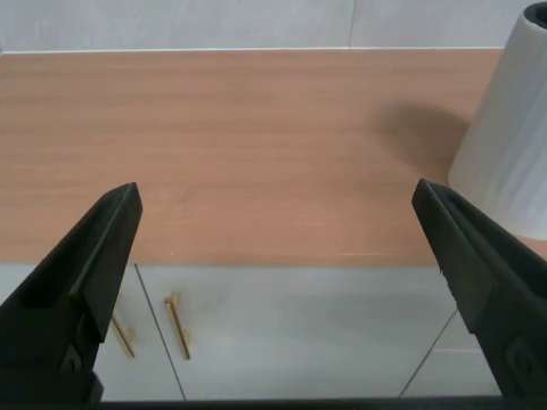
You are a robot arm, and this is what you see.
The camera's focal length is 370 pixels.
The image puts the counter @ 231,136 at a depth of 565 mm.
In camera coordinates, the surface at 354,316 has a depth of 501 mm.
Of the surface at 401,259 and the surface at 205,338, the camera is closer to the surface at 401,259.
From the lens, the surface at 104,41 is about 817 mm away.
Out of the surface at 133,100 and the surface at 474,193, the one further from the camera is the surface at 133,100.
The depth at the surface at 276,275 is 427 mm.
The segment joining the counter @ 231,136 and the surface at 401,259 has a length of 306 mm.
